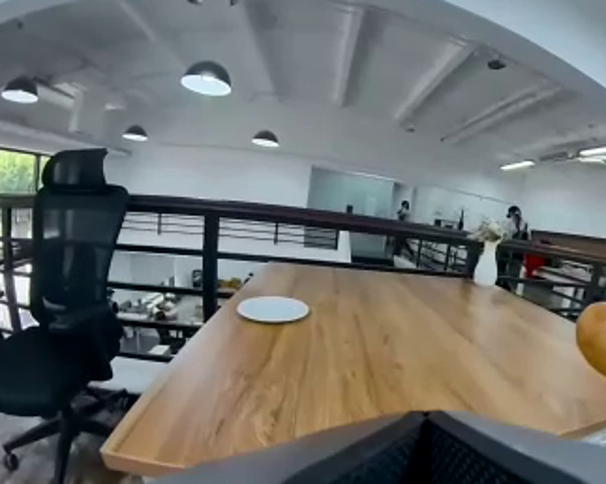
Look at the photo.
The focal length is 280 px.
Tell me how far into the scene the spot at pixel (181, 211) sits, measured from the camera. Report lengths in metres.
Depth: 1.313 metres.
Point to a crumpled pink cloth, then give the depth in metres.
There isn't a crumpled pink cloth in this view.
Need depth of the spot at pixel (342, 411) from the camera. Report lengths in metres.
It's roughly 0.321 metres from the lens.
